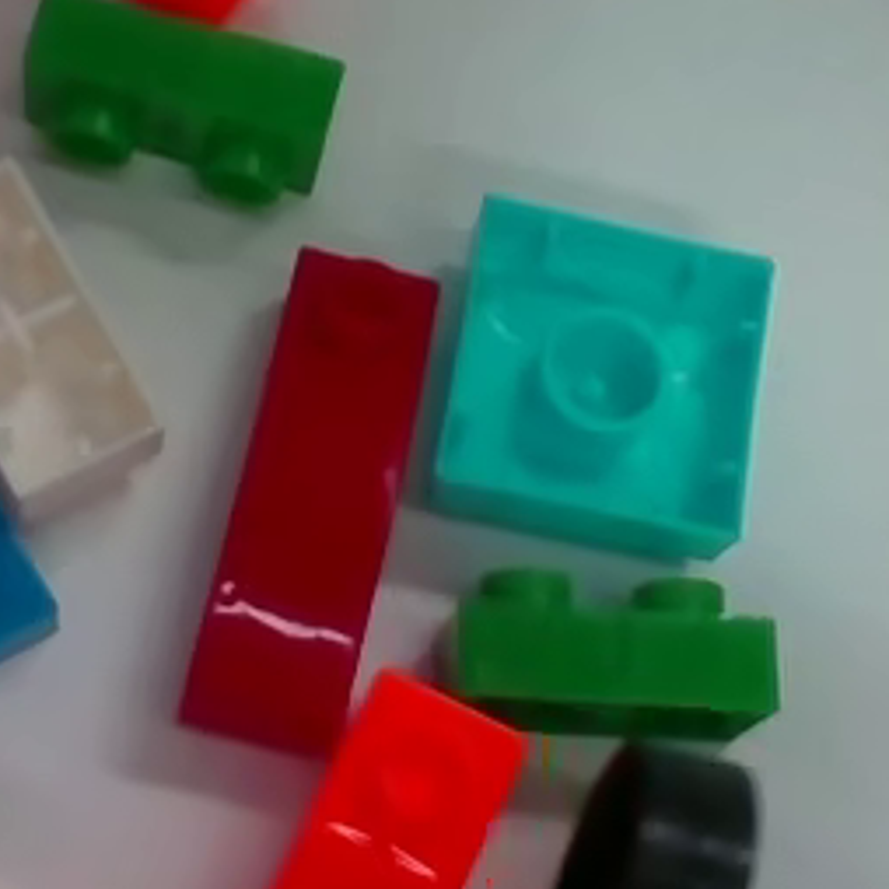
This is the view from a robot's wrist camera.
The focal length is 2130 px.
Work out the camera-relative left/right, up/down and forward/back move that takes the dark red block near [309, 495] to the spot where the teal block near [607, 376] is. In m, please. 0.029 m to the right; 0.011 m up; 0.012 m forward
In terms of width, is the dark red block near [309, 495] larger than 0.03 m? No
